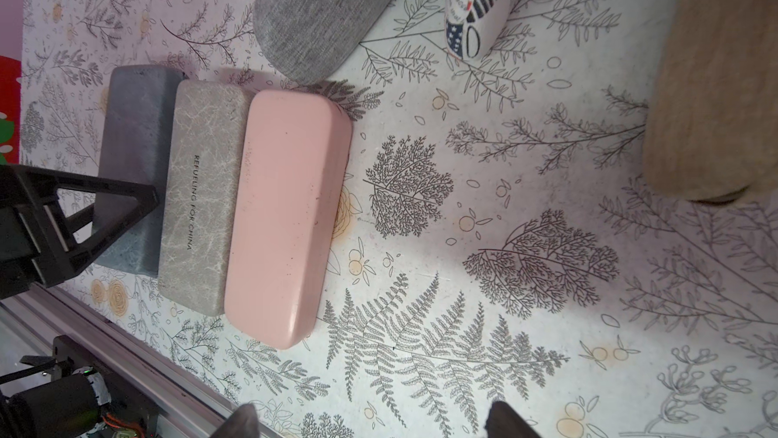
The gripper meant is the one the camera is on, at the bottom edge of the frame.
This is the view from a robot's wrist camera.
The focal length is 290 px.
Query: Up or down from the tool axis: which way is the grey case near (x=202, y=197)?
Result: In the tool frame, the vertical direction toward the grey case near (x=202, y=197) is up.
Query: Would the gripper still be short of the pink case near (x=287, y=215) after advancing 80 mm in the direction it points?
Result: yes
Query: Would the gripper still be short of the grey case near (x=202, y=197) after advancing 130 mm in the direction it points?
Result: yes
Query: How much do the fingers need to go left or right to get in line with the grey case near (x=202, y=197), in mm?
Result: The left-right offset of the grey case near (x=202, y=197) with respect to the end effector is 138 mm to the left.
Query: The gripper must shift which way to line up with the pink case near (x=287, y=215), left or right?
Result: In the photo, the pink case near (x=287, y=215) is found to the left of the gripper.
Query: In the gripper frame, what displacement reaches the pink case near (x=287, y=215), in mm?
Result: The fingertips will meet the pink case near (x=287, y=215) after a gripper-frame move of 61 mm to the left, 20 mm up and 134 mm forward.
